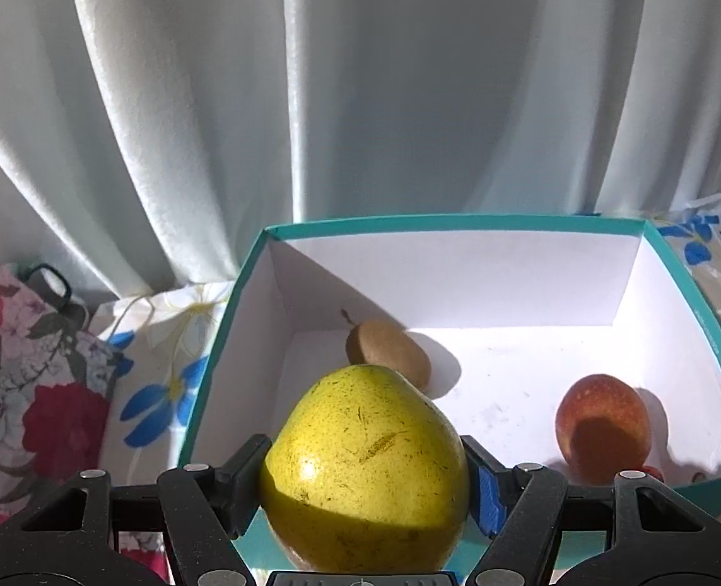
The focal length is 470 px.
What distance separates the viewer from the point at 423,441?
105 millimetres

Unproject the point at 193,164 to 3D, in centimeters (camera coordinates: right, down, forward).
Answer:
(-13.7, -10.8, 36.5)

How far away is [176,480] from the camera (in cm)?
8.9

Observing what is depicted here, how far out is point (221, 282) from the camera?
18.34 inches

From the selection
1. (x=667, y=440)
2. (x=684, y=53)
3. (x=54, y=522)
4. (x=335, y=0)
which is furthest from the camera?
(x=684, y=53)

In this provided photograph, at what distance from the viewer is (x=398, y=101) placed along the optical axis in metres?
0.38

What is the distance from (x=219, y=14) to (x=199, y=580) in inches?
14.05

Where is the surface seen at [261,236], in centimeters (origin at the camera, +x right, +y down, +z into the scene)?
(-7.0, -4.0, 33.0)

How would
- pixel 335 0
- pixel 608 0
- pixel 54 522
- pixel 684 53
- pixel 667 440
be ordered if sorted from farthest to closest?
pixel 684 53 → pixel 608 0 → pixel 335 0 → pixel 667 440 → pixel 54 522

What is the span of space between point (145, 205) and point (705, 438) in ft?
1.53

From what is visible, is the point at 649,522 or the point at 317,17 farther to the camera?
the point at 317,17

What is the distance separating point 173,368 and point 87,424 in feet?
0.30

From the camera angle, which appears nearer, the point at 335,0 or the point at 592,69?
the point at 335,0

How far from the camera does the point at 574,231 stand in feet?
1.03

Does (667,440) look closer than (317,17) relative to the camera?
Yes

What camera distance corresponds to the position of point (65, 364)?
330 millimetres

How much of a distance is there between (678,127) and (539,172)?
0.18 metres

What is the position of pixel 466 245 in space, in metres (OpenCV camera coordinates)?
(0.076, -0.035, 0.332)

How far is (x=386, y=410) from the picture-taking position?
0.11 m

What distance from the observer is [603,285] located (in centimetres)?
34.1

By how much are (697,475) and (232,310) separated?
0.31 metres

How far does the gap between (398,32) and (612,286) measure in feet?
0.87

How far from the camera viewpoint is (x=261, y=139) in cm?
37.3
